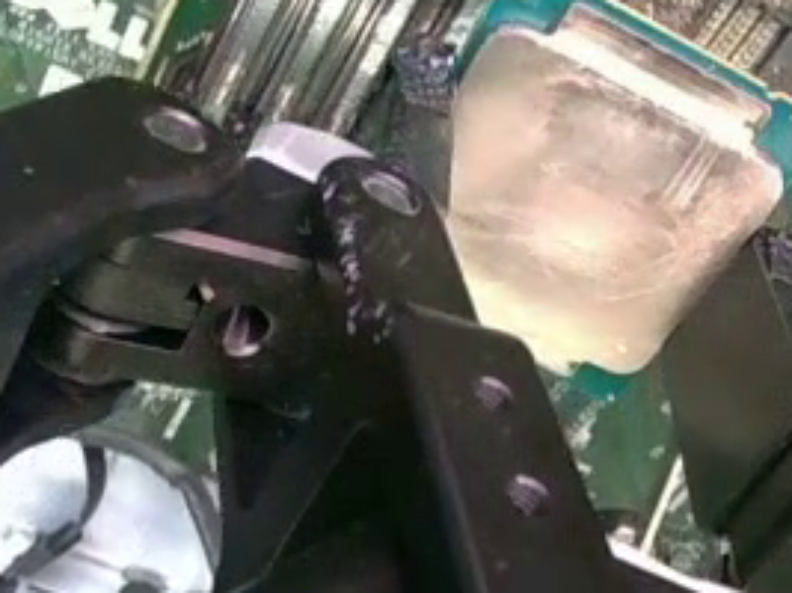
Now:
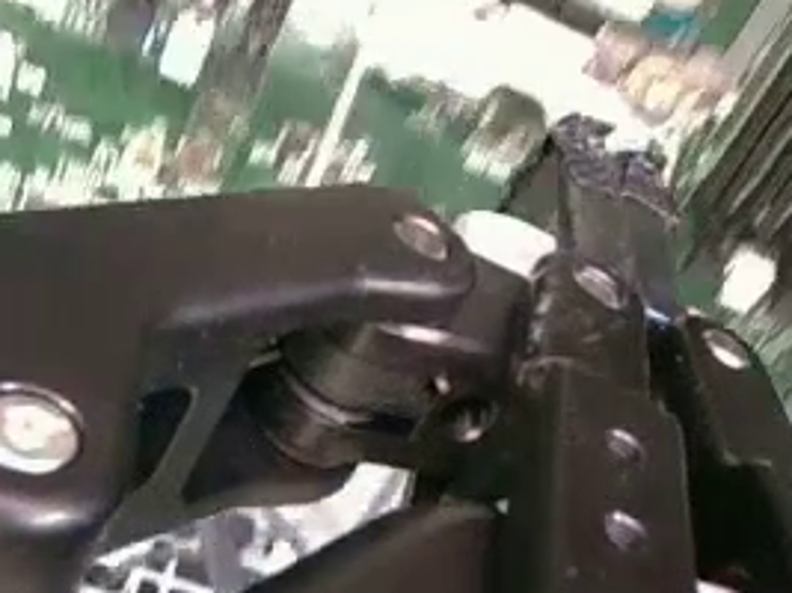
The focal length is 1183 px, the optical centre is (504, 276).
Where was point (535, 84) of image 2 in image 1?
hidden
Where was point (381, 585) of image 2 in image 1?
on the gripper
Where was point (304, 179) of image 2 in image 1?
hidden
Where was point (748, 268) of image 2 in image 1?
out of view
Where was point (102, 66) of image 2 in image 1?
hidden
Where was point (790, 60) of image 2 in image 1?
out of view
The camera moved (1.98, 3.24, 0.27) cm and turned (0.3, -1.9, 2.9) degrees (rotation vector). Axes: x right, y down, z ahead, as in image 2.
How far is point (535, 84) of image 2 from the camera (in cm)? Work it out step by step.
Same point in image 1: hidden, so can't triangulate
Estimated depth ≈ 22.1 cm
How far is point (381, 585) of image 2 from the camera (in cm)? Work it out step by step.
Same point in image 1: it moves with the camera, so can't triangulate
Estimated depth ≈ 7.6 cm
